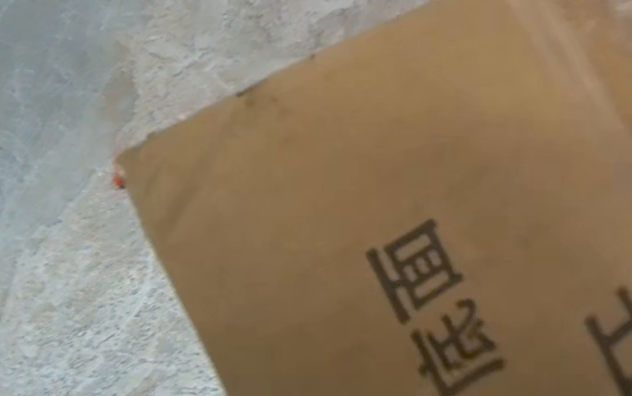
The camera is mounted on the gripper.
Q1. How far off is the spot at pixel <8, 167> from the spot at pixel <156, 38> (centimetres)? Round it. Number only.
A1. 8

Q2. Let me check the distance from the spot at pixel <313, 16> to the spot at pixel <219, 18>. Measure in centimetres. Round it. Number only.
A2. 5

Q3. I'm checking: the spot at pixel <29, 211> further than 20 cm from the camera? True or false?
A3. true

